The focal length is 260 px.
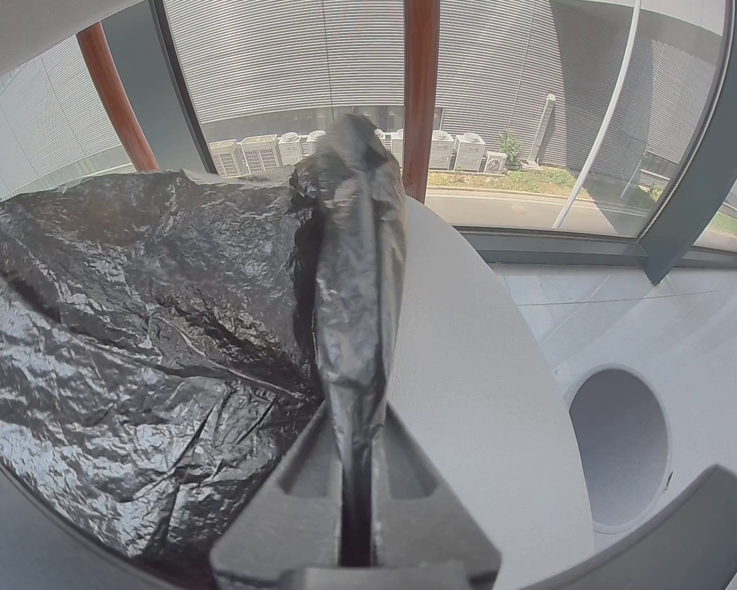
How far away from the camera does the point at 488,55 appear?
35.5cm

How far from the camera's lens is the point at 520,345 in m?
0.12

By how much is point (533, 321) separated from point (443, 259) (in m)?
0.61

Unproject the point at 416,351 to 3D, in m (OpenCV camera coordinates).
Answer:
(0.020, 0.024, 0.110)

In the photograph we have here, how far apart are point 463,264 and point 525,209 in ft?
2.21

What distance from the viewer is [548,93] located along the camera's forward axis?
15.68 inches

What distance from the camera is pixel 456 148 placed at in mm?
524

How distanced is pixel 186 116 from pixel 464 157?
647 millimetres

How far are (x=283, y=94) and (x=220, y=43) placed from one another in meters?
0.17

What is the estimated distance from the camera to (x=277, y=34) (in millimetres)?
325

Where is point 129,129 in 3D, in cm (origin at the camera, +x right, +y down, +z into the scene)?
(-24.6, -16.5, 16.9)

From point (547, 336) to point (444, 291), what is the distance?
2.031 feet

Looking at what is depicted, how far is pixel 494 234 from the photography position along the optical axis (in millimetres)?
696

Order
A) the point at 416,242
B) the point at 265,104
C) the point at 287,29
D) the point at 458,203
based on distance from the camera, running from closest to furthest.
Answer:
1. the point at 416,242
2. the point at 287,29
3. the point at 265,104
4. the point at 458,203

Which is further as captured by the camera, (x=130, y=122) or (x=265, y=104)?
(x=265, y=104)

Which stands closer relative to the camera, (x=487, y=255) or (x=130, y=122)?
(x=130, y=122)

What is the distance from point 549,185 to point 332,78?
60.2 cm

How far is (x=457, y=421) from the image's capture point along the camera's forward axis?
0.09m

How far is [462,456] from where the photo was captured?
0.09 metres

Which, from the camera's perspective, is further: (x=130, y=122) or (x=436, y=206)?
(x=436, y=206)

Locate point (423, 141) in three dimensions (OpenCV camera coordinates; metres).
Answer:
(0.054, -0.142, 0.217)

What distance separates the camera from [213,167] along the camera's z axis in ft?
1.77

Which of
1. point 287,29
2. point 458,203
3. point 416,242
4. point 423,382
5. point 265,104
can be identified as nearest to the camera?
point 423,382
